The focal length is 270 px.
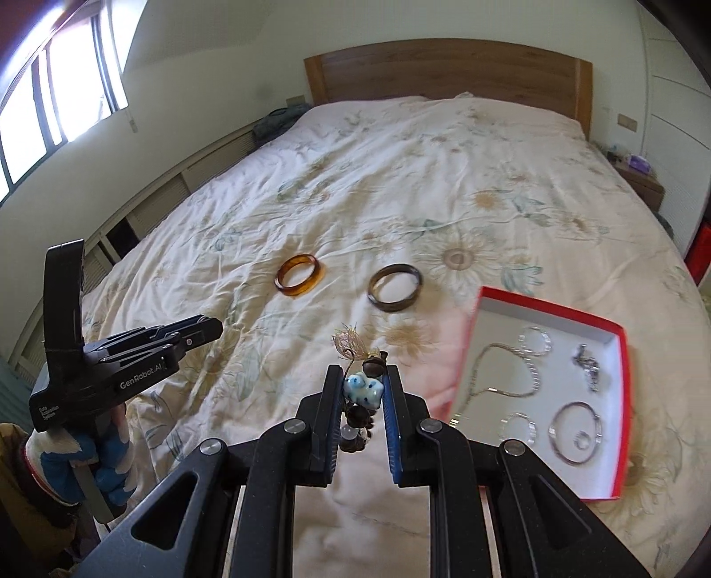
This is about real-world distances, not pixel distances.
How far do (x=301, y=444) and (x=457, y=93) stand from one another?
1833 mm

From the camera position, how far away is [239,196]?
2.371ft

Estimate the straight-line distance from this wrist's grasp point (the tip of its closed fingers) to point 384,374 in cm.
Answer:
1.3

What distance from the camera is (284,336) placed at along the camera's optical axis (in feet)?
1.16

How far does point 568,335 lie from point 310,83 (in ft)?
6.79

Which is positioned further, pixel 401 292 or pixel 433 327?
pixel 401 292

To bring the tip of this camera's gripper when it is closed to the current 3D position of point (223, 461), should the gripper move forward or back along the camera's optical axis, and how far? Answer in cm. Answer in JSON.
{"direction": "back", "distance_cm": 7.1}

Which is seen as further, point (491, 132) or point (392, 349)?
point (491, 132)

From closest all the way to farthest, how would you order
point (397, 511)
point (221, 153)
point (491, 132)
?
point (397, 511) → point (491, 132) → point (221, 153)

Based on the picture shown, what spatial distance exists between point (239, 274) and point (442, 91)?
163.6 centimetres

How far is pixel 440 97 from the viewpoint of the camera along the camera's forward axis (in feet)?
4.19

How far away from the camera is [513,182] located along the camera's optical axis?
53.1 centimetres

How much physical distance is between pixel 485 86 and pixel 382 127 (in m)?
0.87

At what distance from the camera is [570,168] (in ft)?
1.97

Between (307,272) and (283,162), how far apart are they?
2.184 ft

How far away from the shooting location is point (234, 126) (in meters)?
1.49

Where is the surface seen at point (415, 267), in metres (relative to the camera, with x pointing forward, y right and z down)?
(0.362, 0.072, -0.047)

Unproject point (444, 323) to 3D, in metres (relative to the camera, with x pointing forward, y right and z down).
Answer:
(0.321, 0.099, 0.024)

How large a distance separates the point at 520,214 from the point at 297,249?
16.40 inches

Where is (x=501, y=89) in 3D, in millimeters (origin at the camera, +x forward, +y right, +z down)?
(1083, 822, -1254)

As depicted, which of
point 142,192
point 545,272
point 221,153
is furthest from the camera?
point 221,153

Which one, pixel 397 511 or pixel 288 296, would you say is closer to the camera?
pixel 397 511

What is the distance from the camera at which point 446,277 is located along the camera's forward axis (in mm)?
366

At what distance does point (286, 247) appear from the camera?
450mm

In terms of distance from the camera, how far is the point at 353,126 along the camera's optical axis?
109.1 centimetres

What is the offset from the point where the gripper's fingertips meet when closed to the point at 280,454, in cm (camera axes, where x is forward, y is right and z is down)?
(-6.7, -2.3, 0.3)

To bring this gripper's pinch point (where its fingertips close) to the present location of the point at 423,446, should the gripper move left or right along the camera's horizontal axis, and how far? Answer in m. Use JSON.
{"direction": "right", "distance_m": 0.017}
